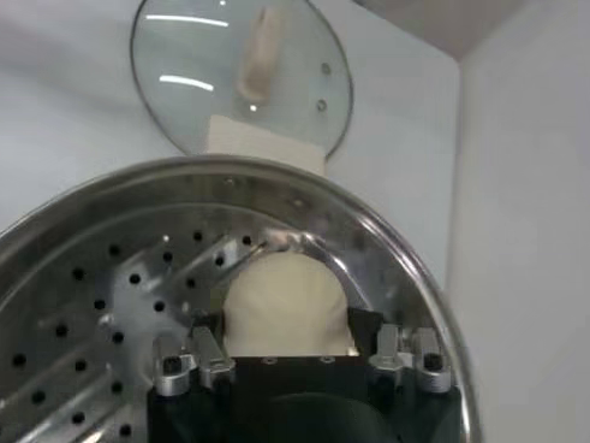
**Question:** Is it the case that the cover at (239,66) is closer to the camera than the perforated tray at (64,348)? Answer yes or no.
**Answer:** No

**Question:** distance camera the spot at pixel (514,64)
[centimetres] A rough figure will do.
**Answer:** About 57 centimetres

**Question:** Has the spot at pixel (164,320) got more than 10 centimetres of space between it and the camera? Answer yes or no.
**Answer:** Yes

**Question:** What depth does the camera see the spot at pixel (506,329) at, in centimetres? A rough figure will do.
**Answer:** About 47 centimetres

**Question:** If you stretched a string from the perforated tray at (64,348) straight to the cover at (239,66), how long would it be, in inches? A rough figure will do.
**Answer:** About 15 inches

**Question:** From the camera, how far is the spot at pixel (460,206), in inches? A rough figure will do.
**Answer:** About 23 inches

